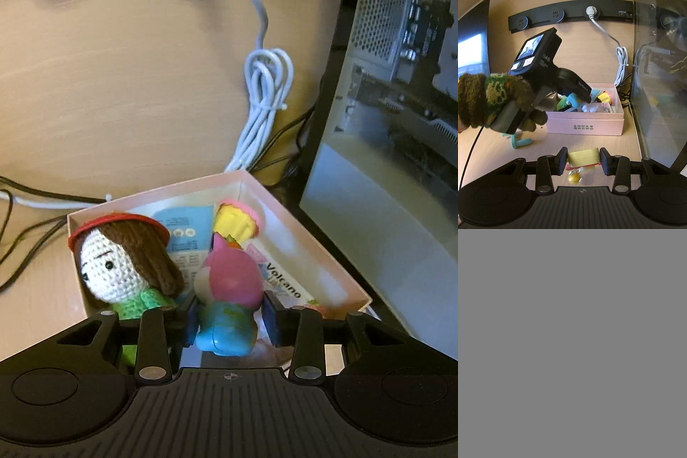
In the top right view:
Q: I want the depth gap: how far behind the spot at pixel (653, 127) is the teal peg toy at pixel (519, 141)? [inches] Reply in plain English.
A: My estimate is 4.2 inches.
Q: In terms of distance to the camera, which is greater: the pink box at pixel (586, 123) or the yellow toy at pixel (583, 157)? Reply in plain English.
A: The pink box is farther.
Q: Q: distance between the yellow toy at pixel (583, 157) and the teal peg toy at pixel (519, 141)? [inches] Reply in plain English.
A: The distance is about 9.9 inches.
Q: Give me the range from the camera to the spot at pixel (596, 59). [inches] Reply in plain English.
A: I'd estimate 18.0 inches.
